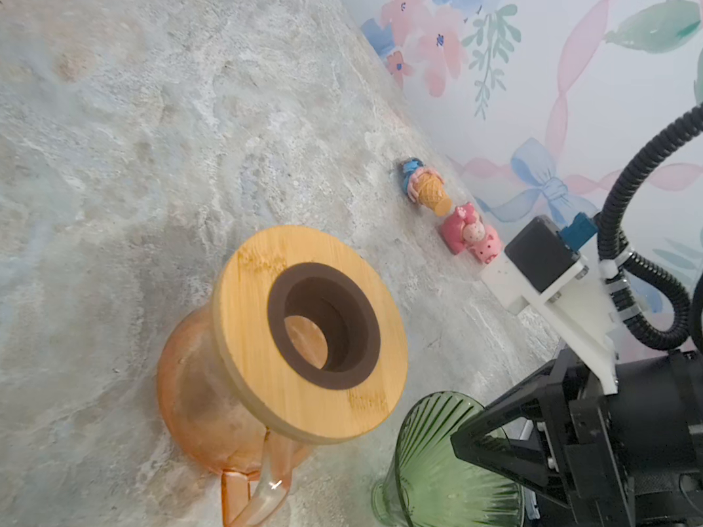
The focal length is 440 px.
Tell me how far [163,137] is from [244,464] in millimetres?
222

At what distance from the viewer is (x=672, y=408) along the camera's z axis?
18.9 centimetres

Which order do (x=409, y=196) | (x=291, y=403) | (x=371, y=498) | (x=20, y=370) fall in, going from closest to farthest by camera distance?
(x=291, y=403)
(x=20, y=370)
(x=371, y=498)
(x=409, y=196)

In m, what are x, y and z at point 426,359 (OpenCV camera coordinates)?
(0.068, 0.081, 0.381)

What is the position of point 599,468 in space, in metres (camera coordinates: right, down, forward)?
(0.117, 0.090, 0.186)

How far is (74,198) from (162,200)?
0.156 ft

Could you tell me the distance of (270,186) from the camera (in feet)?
1.239

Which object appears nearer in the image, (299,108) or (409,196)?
(299,108)

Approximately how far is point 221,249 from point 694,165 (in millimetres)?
514

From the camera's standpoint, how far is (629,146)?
1.658 feet

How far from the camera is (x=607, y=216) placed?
203mm

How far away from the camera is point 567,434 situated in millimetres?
203

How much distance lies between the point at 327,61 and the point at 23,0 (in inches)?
10.56

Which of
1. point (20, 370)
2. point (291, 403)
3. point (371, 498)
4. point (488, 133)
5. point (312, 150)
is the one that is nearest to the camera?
point (291, 403)

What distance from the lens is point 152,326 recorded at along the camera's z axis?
0.269 meters

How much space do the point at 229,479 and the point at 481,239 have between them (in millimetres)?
368

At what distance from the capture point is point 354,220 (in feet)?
1.368

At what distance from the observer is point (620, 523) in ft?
0.600

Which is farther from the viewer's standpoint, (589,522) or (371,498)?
(371,498)

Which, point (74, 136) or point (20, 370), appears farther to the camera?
point (74, 136)

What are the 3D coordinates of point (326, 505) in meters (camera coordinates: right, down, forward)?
(-0.015, 0.143, 0.269)

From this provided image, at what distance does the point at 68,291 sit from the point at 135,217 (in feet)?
0.199

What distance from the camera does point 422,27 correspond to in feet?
2.026
